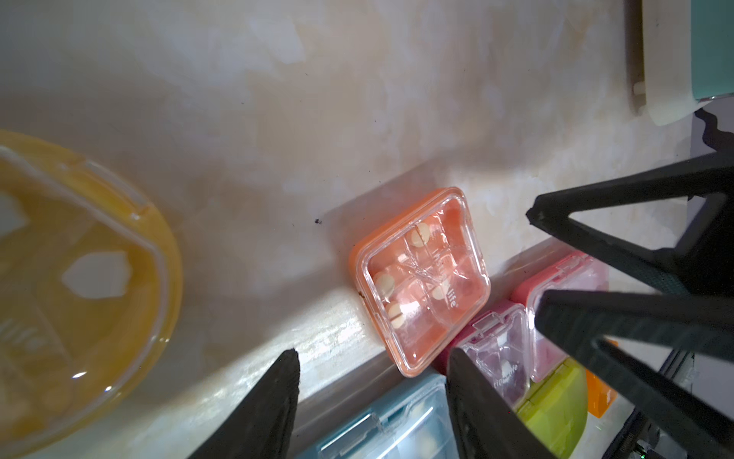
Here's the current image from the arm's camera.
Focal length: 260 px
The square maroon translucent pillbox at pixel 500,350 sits 10.7 cm from the gripper's fingertips.
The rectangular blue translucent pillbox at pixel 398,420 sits 4.6 cm from the gripper's fingertips.
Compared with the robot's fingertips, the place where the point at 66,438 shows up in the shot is lower.
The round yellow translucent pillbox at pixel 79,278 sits 9.2 cm from the gripper's fingertips.
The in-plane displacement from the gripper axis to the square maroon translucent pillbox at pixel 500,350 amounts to 8.2 cm right and 5.0 cm down.
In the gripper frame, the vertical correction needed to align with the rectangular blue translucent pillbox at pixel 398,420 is 4.3 cm down.
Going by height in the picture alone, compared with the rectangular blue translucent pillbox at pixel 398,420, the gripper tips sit higher.
